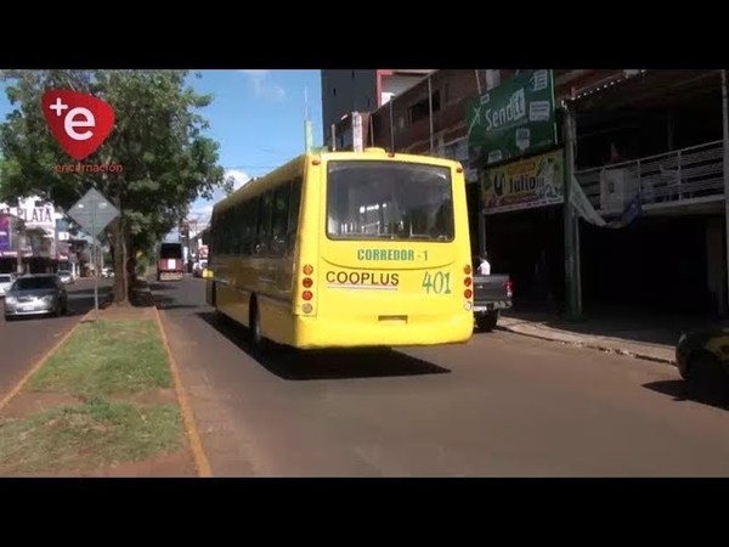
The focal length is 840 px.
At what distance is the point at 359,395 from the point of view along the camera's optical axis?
10266 millimetres

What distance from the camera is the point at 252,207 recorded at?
619 inches

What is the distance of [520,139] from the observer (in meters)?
21.8

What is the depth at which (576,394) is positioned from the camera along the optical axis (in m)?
10.2

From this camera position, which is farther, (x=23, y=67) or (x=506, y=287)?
(x=506, y=287)

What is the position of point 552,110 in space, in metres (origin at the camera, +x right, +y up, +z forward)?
(4.52, 3.93, 20.11)

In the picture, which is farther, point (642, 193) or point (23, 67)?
point (642, 193)

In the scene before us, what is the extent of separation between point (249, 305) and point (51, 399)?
6.00 metres

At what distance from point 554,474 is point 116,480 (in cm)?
325

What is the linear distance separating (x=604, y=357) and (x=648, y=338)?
2.38 meters

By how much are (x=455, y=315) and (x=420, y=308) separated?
0.54m

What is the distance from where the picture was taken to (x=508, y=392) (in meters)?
10.4

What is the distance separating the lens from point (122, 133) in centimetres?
2555

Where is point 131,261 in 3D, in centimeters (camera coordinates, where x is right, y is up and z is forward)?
(-1135, 56, 4075)

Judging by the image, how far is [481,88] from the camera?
2923 cm

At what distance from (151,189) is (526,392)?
19413 mm

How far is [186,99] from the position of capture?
2508 cm

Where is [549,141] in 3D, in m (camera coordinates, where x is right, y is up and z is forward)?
(4.55, 3.24, 20.52)

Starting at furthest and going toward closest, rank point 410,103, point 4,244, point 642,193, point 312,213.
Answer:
point 4,244 → point 410,103 → point 642,193 → point 312,213

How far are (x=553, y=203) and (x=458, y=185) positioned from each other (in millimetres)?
9786

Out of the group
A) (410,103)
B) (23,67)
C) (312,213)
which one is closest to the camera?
(23,67)

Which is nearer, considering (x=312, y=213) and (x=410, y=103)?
(x=312, y=213)

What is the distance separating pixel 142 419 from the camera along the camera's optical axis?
803cm
